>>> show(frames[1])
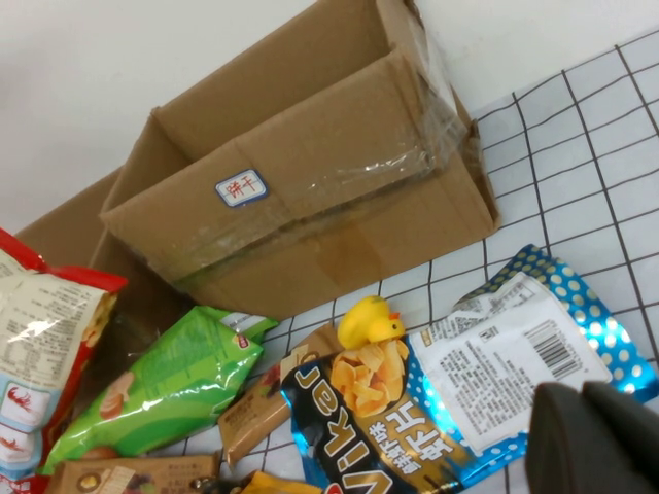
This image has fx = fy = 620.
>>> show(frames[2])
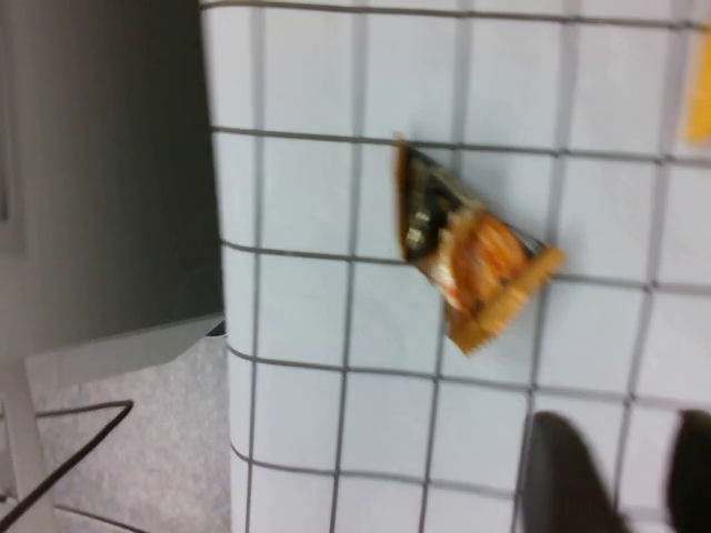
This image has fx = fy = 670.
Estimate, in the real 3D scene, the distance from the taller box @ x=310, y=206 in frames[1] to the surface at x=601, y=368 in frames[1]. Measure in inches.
About 9.3 inches.
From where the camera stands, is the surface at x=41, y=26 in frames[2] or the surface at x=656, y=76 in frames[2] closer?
The surface at x=656, y=76 in frames[2], I think.
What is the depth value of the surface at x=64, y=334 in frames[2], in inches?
Estimated at 17.8 inches.
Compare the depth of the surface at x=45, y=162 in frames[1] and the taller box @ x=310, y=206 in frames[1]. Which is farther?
The surface at x=45, y=162 in frames[1], it's more distant.
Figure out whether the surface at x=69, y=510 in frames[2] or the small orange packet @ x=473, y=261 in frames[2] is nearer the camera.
The nearer one is the small orange packet @ x=473, y=261 in frames[2].
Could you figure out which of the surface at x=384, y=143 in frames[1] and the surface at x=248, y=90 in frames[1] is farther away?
My answer is the surface at x=248, y=90 in frames[1].
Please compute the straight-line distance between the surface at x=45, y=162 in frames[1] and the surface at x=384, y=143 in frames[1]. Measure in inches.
It comes to 17.9 inches.
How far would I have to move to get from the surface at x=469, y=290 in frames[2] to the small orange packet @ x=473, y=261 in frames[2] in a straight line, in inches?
My estimate is 0.5 inches.
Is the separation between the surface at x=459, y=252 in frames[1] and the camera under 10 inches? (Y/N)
N
